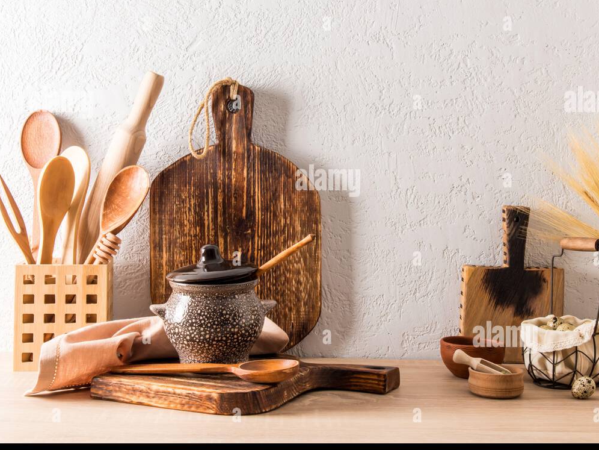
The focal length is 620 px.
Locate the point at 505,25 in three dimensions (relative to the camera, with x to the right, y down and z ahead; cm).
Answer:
(37, -36, 110)

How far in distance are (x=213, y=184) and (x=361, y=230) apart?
10.9 inches

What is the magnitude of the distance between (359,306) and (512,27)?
57 cm

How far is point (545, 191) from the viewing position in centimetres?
110

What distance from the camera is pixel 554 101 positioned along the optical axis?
3.60 feet

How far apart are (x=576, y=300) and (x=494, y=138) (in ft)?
1.07

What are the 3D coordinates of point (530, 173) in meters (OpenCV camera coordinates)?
(0.42, -0.09, 1.10)

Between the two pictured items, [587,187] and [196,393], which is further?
[587,187]

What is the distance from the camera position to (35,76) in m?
1.16

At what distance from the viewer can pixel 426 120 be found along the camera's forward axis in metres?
1.11

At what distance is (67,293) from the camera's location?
1.04 metres

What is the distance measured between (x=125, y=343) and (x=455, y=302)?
1.86 feet

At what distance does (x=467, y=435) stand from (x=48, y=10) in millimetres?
1008

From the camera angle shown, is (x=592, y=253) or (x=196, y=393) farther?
(x=592, y=253)

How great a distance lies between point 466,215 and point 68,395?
71 cm

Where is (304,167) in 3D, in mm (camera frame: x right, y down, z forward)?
(8, -105, 1133)

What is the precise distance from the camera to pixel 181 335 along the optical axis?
0.92 metres

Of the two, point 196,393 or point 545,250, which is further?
point 545,250

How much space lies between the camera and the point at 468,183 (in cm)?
111

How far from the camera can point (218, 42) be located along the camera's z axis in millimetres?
1132

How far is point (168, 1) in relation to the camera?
114 centimetres
